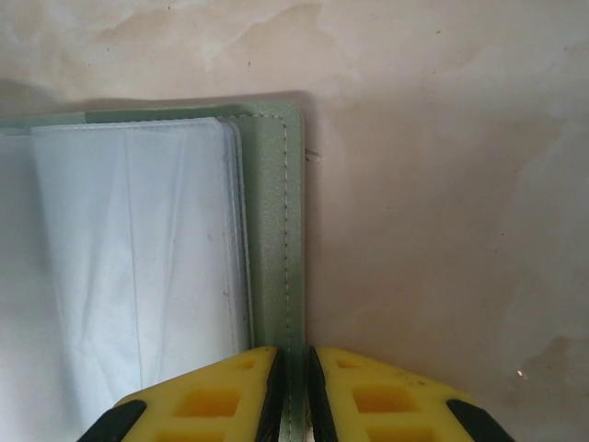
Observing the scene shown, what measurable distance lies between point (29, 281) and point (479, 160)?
12.5 cm

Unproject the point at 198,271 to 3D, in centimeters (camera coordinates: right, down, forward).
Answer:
(-2.4, 1.1, 8.9)

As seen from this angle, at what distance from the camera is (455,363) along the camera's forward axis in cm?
8.2

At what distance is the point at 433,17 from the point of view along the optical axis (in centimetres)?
7.1

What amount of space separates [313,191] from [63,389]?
104mm

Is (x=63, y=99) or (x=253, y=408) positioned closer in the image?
(x=253, y=408)

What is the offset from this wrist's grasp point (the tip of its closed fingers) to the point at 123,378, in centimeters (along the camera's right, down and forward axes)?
(-5.1, 1.0, 1.2)

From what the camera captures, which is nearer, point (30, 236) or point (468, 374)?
point (468, 374)

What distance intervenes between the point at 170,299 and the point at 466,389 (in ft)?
0.244

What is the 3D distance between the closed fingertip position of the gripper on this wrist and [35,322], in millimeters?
82

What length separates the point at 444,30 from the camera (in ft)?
0.233

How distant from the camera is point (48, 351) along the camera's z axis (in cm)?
11.2

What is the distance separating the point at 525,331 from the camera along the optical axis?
3.00 inches

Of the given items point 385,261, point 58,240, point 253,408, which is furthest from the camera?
point 58,240

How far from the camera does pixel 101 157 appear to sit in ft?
0.306

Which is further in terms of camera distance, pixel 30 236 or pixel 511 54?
pixel 30 236

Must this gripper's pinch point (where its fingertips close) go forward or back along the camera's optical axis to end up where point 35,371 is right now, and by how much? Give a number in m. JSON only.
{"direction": "forward", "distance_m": 0.019}

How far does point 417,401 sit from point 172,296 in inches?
2.46

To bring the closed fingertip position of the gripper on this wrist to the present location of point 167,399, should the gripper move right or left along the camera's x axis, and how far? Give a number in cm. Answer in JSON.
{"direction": "left", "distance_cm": 2.4}

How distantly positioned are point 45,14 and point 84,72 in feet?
0.062

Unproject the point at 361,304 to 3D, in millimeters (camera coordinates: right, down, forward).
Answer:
(16, 19, 86)

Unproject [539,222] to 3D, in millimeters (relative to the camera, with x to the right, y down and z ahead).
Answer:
(49, -1, 72)

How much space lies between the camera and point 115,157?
92mm

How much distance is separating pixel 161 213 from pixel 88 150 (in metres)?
0.027

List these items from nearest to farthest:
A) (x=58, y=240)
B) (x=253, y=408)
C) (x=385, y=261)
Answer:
1. (x=253, y=408)
2. (x=385, y=261)
3. (x=58, y=240)

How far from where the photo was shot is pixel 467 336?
3.14 inches

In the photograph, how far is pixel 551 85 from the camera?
0.068 meters
